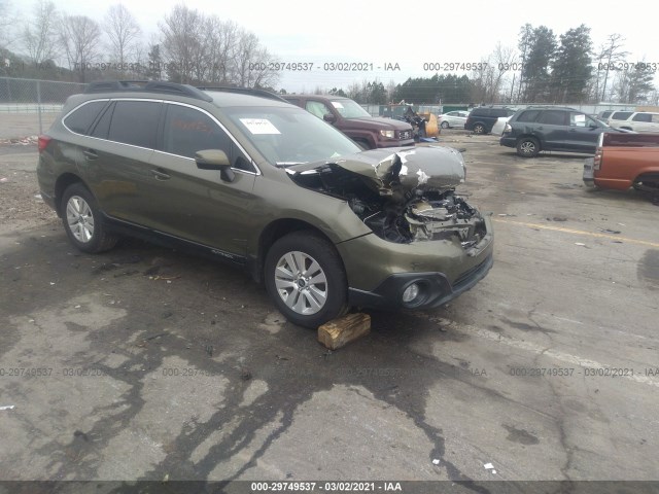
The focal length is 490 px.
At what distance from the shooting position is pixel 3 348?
3.61 metres

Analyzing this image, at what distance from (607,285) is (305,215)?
11.5 ft

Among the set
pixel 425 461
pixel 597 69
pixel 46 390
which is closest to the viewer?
pixel 425 461

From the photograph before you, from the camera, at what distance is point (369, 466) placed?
255 centimetres

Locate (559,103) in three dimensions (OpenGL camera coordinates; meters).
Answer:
(24.97, 15.58, -53.12)

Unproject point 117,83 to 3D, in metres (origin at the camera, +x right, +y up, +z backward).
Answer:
(-2.33, 1.80, -5.39)

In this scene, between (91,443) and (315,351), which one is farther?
(315,351)

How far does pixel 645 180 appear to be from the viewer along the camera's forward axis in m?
9.45

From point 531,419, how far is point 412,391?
2.40 feet

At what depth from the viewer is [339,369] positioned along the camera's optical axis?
3.44m

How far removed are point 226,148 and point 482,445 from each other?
9.82ft

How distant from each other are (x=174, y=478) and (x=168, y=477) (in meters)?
0.03

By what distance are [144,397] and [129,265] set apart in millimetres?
2607

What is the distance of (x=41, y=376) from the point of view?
3.29 m

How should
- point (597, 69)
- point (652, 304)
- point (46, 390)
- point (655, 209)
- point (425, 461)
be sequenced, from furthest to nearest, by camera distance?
point (597, 69) > point (655, 209) > point (652, 304) > point (46, 390) > point (425, 461)

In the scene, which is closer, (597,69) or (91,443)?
(91,443)

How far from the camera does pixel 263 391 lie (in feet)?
10.3

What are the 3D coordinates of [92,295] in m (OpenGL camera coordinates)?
(-2.20, -0.45, -4.55)

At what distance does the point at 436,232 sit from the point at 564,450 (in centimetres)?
169

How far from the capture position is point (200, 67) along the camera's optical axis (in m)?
37.3

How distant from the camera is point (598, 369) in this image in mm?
3527

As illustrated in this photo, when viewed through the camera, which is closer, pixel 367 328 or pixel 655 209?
pixel 367 328

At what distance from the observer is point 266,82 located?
39250 mm
